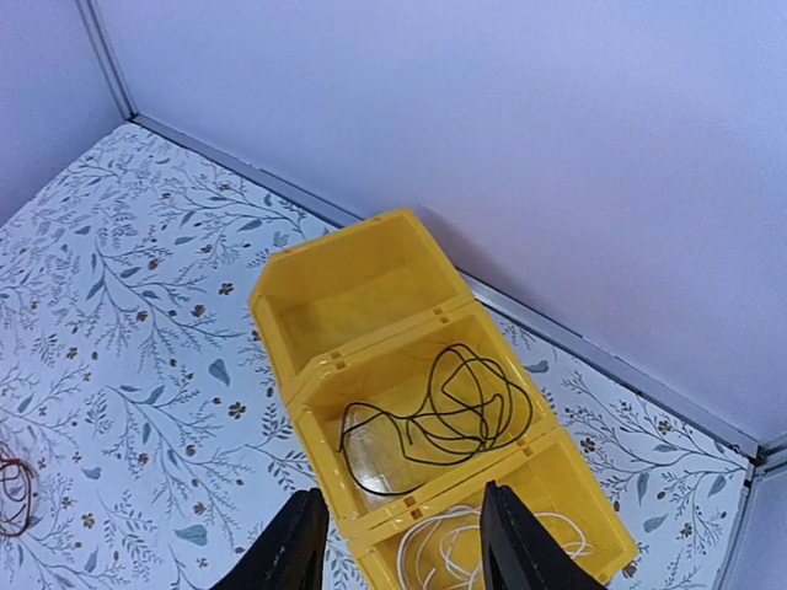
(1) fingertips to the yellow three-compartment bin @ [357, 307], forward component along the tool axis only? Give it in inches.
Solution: roughly 12.4 in
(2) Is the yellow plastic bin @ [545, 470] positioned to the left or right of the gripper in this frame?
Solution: right
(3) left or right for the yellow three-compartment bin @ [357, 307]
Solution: left
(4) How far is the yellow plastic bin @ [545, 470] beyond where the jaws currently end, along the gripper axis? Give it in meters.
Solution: roughly 0.149 m
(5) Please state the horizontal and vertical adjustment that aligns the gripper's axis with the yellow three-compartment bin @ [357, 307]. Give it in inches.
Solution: 1.5 in left; 4.2 in down
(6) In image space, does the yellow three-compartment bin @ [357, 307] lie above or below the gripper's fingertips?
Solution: above
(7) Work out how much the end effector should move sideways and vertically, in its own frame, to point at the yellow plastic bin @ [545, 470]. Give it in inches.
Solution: 4.7 in right; 6.7 in down
